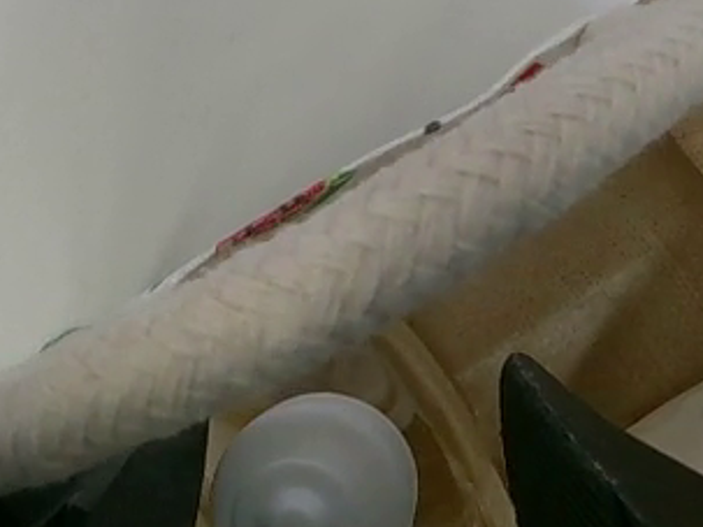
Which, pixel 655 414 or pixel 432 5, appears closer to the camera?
pixel 655 414

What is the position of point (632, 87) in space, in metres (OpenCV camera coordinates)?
(0.028, -0.018, 0.092)

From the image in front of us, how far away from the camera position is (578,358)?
0.976 feet

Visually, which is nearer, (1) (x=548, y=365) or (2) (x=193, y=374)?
(2) (x=193, y=374)

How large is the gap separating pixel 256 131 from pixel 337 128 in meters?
0.03

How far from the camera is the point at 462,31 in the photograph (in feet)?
1.03

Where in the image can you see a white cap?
(312, 493)

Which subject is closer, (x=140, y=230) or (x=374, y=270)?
(x=374, y=270)

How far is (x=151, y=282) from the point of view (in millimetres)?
321

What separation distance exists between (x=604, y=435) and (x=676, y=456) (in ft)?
0.55

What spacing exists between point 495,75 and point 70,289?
0.551 ft

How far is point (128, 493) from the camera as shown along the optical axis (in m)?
0.10

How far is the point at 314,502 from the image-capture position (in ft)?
0.40

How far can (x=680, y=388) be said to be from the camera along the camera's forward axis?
11.59 inches

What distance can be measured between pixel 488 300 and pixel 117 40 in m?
0.16

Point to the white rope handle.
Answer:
[353, 261]

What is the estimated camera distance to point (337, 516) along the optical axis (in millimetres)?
123

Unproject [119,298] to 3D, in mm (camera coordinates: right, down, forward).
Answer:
(-83, 12, 322)

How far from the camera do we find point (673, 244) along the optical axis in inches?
11.60
